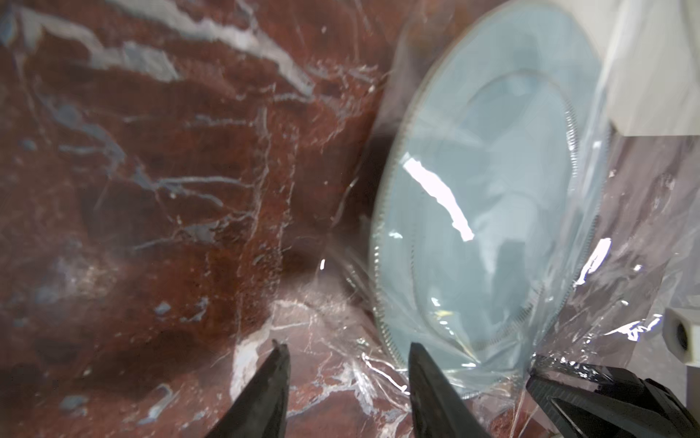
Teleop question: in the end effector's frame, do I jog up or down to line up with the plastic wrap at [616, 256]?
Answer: down
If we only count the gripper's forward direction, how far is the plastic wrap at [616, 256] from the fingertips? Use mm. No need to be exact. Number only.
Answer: 196
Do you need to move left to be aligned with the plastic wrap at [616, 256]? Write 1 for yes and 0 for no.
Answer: 0
